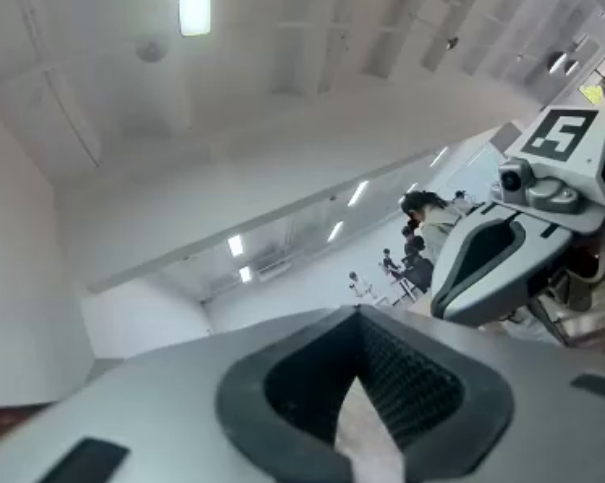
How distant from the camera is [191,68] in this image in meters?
1.790

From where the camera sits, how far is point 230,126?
2.261 m

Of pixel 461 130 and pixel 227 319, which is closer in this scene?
pixel 461 130

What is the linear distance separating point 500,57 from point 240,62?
4757mm

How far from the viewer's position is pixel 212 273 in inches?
196.28

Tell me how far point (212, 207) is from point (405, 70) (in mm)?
3312

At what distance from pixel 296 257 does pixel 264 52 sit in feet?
15.192

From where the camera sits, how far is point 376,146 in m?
2.480

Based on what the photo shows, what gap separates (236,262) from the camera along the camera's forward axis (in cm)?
506.3

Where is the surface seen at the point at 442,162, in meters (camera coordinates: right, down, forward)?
(3.185, -1.765, 4.805)

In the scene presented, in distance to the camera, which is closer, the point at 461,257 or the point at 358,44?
the point at 461,257

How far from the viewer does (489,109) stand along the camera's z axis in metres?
3.260

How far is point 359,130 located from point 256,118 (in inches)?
45.19

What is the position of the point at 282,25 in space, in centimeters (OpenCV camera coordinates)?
(-28.1, -191.1, 171.3)

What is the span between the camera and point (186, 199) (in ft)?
6.462

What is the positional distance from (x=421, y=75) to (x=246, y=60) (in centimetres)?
285.1

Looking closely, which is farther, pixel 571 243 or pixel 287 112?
pixel 287 112

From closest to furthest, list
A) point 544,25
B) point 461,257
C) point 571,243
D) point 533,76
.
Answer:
point 571,243
point 461,257
point 544,25
point 533,76

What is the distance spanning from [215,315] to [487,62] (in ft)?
25.671

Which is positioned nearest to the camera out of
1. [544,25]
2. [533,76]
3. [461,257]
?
[461,257]

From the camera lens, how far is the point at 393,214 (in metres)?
5.959

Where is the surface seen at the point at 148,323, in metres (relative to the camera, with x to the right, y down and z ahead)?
(-1.904, 1.049, 2.919)

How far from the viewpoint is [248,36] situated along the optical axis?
173.2 centimetres
